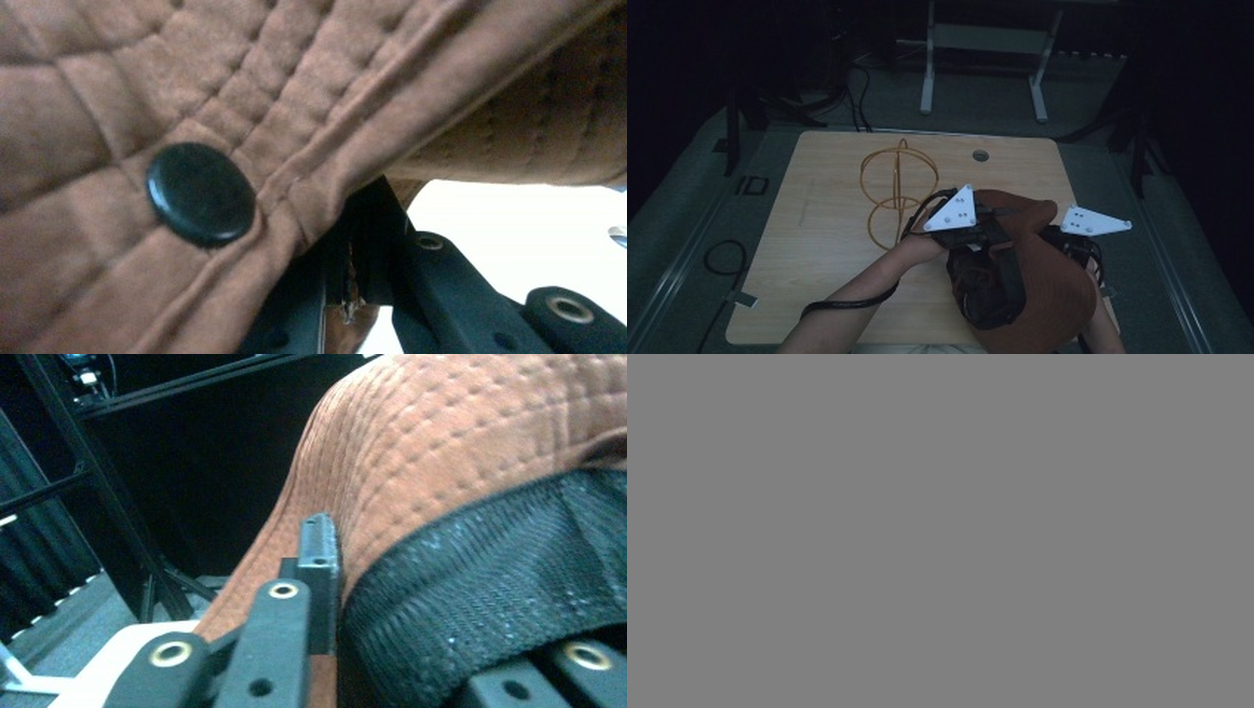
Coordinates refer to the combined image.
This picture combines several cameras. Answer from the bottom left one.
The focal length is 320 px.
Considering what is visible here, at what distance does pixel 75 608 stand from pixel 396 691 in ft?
7.915

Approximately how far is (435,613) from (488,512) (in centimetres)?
2.6

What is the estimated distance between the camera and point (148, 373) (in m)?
1.156

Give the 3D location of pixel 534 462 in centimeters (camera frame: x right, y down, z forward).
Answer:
(5.1, -1.6, 7.4)

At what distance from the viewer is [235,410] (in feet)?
3.698

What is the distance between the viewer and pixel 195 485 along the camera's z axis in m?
1.359

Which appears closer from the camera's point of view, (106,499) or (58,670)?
(106,499)

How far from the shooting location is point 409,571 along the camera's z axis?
0.070m

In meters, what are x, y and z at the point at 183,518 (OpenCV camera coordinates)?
(-0.598, -0.060, 1.481)

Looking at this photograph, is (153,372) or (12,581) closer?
(153,372)

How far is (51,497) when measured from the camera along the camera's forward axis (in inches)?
43.31

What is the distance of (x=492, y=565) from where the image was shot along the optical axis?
0.066 metres

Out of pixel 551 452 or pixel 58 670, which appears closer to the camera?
pixel 551 452

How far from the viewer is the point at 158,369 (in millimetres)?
1139

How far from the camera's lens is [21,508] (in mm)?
1020

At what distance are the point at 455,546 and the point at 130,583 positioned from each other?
1581 mm

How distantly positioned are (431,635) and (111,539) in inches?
59.64
